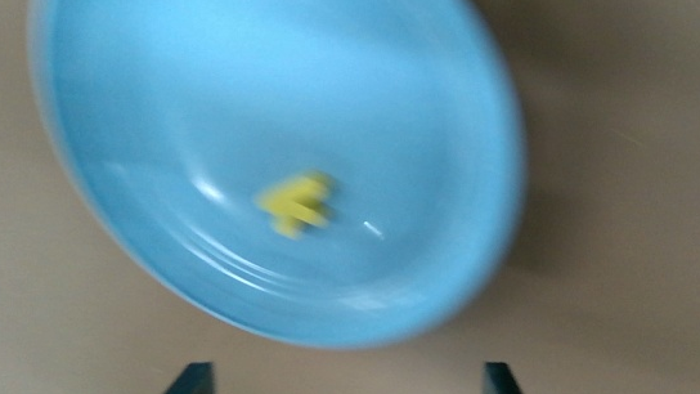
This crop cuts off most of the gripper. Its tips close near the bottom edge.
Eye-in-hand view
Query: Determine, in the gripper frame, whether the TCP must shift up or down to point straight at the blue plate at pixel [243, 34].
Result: It's up in the gripper's frame.
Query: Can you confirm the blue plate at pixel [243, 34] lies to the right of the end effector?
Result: No.
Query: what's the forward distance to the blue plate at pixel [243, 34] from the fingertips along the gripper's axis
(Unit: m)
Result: Still 0.038 meters.
